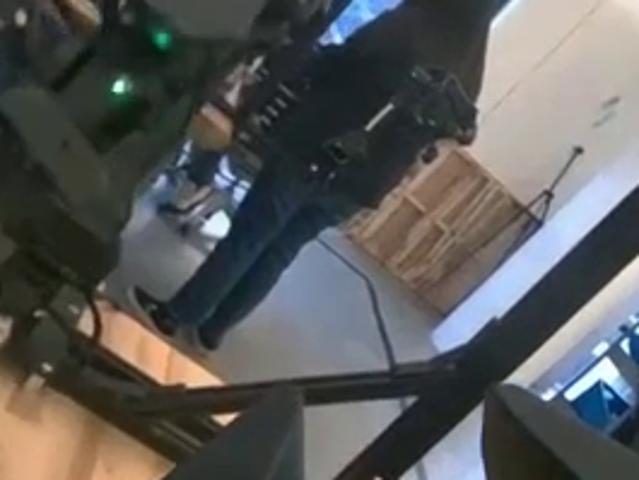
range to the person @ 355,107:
2.076 m
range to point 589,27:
4.761 m
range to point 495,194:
5.268 m
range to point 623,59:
4.750 m
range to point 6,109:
0.329 m
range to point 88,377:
0.694 m
